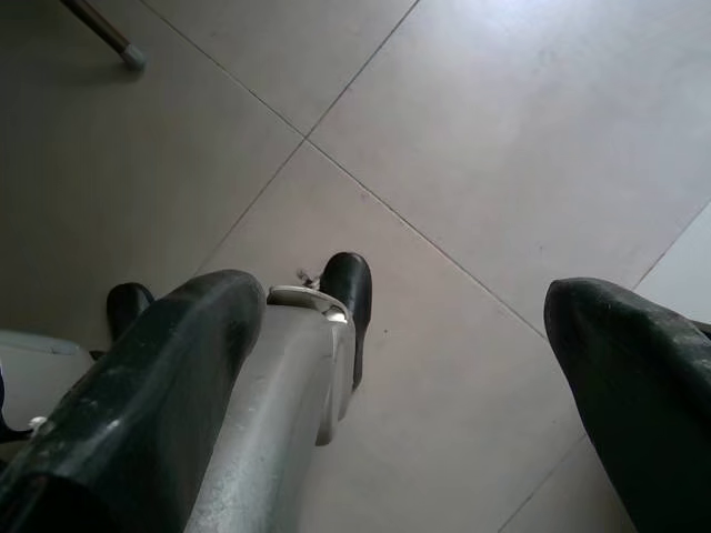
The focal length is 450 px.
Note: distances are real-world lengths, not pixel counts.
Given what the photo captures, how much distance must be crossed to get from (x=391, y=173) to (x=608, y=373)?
581 millimetres

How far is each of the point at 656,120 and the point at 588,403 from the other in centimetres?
69.8

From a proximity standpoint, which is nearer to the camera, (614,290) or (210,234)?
(614,290)

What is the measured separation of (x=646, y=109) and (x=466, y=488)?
0.61 meters

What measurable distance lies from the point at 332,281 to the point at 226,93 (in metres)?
0.30

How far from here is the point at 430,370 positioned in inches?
25.82

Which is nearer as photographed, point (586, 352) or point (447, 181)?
point (586, 352)

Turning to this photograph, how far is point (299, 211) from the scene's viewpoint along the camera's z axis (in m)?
0.65

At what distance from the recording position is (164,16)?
61.9 centimetres

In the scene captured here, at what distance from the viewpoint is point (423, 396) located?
0.66 metres

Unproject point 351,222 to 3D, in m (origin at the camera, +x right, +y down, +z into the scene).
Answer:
(-0.005, -0.056, 0.647)

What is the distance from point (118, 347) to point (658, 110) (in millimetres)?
761

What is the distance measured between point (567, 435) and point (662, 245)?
0.31 meters

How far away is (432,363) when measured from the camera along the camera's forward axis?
0.66 meters

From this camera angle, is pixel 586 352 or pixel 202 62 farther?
pixel 202 62

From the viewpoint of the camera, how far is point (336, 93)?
63.4 centimetres

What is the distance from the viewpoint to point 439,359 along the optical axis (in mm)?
655

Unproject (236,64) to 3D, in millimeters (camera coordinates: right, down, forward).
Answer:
(-165, -273, 621)

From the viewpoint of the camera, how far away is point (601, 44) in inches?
24.57

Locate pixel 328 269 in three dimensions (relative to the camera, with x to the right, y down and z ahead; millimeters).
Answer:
(-38, 10, 636)

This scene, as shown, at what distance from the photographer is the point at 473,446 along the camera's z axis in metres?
0.66
